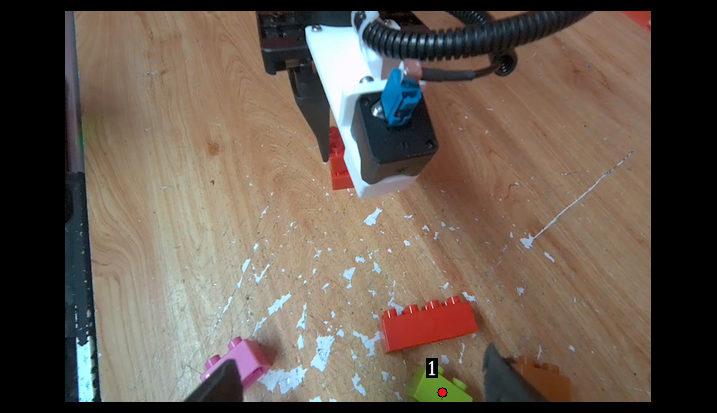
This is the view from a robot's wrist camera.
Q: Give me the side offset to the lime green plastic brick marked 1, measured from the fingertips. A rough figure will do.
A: 0.05 metres right
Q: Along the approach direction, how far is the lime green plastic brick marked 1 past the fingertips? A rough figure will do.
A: 0.05 metres
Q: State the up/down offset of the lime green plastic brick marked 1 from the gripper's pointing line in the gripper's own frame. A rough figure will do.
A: 0.09 metres down
